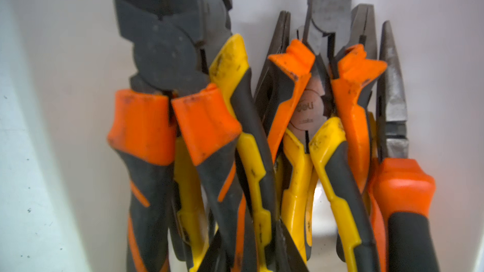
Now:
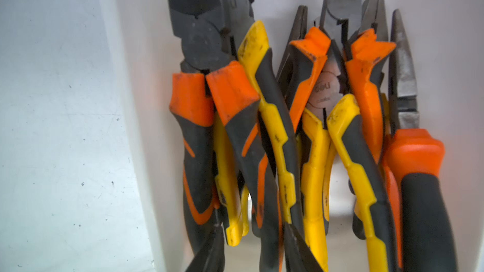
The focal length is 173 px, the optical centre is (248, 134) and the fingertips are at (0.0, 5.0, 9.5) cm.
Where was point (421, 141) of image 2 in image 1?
[410, 176]
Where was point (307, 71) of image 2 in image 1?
[288, 91]
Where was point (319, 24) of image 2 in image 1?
[302, 35]
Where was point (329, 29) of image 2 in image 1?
[314, 42]
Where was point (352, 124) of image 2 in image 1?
[336, 152]
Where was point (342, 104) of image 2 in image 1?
[326, 129]
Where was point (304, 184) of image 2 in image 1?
[284, 213]
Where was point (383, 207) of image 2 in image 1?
[368, 250]
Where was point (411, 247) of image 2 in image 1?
out of view
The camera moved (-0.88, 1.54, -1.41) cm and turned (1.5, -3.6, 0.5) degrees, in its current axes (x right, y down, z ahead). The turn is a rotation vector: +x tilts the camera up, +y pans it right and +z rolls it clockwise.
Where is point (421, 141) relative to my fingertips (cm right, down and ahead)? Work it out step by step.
In image 1: (410, 176)
Lens distortion: small
Corrected for the turn = (410, 176) rotated by (-1.5, 3.6, -0.5) degrees = (433, 182)
Shift in y = 182 - 141 = 41 px
Pixels from centre = 182 - 134 = 48 px
Depth = (focal length * move down - pixels from centre * move ahead) / shift = (173 * 1.54 - 48 * (-1.41)) / 41 = (266.42 - (-67.68)) / 41 = 334.1 / 41 = 8.1 cm
Right of the camera = (x - centre x) * depth / focal length = (421 - 248) * 8.1 / 173 = 8.1 cm
Down from the camera = (y - centre y) * depth / focal length = (141 - 134) * 8.1 / 173 = 0.3 cm
Offset = (right, down, depth) - fingertips = (8.1, 0.3, 8.1) - (0.0, 5.0, 9.5) = (8.1, -4.7, -1.4) cm
Between the fingers? no
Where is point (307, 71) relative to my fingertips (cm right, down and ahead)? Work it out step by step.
In image 1: (288, 91)
Lens distortion: small
Corrected for the turn = (288, 91) rotated by (-1.5, 3.6, -0.5) degrees = (299, 95)
Shift in y = 95 - 71 = 24 px
Pixels from centre = 95 - 134 = -39 px
Depth = (focal length * move down - pixels from centre * move ahead) / shift = (173 * 1.54 - (-39) * (-1.41)) / 24 = (266.42 - 54.99) / 24 = 211.43 / 24 = 8.8 cm
Right of the camera: about 2.9 cm
Down from the camera: about -3.0 cm
Offset = (right, down, depth) - fingertips = (2.9, -3.0, 8.8) - (0.0, 5.0, 9.5) = (2.9, -8.0, -0.7) cm
Between the fingers? no
